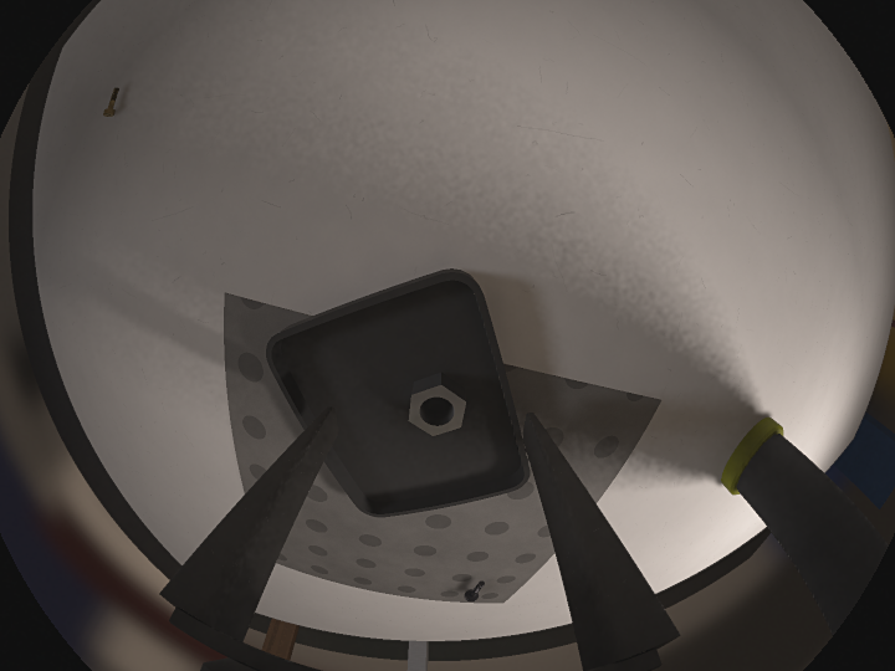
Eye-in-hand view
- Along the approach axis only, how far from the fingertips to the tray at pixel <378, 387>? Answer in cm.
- 1.4 centimeters
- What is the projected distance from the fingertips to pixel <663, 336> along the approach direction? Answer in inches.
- 0.9 inches
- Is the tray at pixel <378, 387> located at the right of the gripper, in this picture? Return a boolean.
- False
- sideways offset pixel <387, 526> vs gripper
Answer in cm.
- 3.6 centimeters left
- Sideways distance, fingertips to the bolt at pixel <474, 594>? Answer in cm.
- 3.5 centimeters right
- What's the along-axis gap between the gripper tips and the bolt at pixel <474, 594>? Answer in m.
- 0.007 meters
